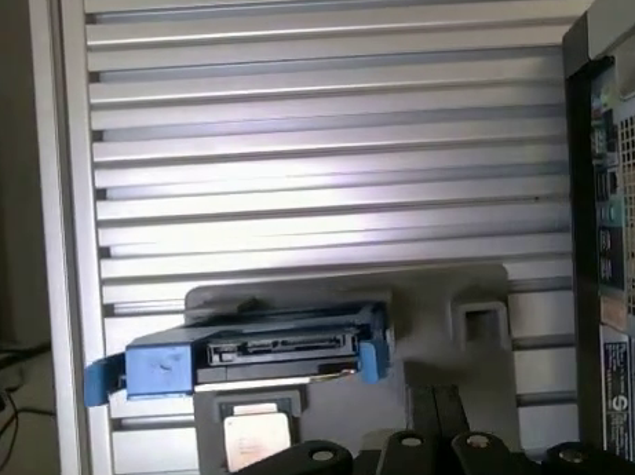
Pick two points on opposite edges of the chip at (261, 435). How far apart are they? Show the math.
Real span ≈ 4.5 cm
Edges: (223, 439), (292, 432)
Span in pixels = √((292 - 223)² + (439 - 432)²) = 69 px
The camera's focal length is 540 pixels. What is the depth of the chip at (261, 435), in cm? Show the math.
Distance = focal length × real span / span in pixels = 540 × 4.5 / 69 = 35.2 cm
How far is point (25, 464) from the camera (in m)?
1.218
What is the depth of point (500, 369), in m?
0.369
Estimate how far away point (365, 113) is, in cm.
36.6
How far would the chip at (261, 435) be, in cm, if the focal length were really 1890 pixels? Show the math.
Distance = focal length × real span / span in pixels = 1890 × 4.5 / 69 = 123.3 cm
